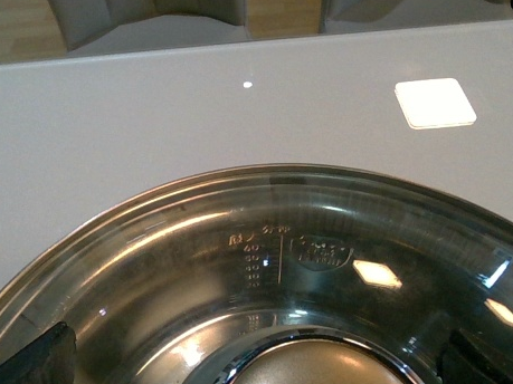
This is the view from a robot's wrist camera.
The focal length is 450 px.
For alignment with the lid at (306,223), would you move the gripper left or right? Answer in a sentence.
Horizontally, the lid at (306,223) is offset from the gripper to the right.
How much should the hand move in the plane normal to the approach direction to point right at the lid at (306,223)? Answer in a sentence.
To line the gripper up with the lid at (306,223) in its own frame, it should move 32 millimetres to the right and 20 millimetres down.
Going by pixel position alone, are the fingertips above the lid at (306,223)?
No.
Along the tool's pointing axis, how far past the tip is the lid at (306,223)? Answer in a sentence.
Along where the gripper points, the separation between its tips and the lid at (306,223) is 99 millimetres.
